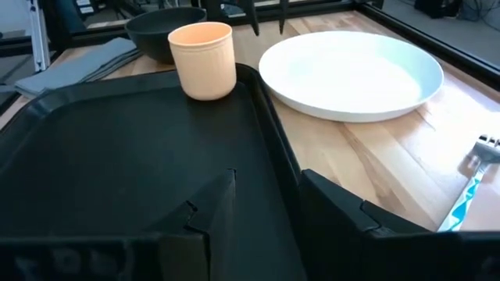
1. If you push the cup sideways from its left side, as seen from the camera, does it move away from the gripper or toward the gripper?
toward the gripper
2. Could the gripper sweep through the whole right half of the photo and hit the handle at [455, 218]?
yes
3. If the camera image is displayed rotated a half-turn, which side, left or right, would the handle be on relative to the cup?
left
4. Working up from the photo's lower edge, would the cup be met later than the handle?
yes
